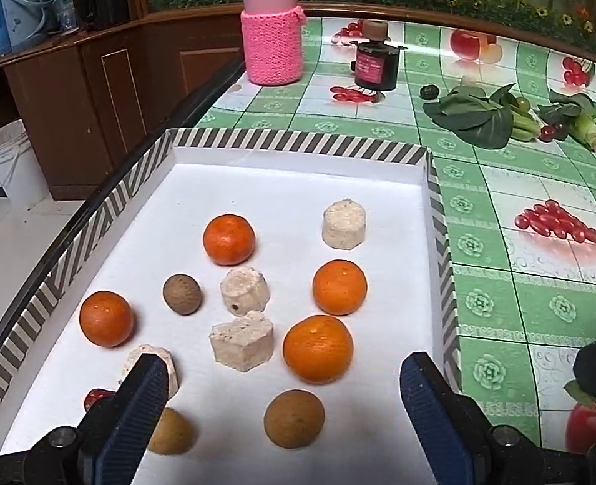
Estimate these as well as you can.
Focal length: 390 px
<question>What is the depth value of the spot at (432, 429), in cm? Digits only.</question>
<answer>8.5</answer>
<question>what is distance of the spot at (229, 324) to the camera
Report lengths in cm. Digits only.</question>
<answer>19.3</answer>
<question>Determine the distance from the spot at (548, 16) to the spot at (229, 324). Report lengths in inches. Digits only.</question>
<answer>60.7</answer>
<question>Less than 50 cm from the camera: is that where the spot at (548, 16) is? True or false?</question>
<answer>False</answer>
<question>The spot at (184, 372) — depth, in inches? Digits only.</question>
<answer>7.4</answer>
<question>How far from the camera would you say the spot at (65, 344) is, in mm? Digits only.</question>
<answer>194</answer>
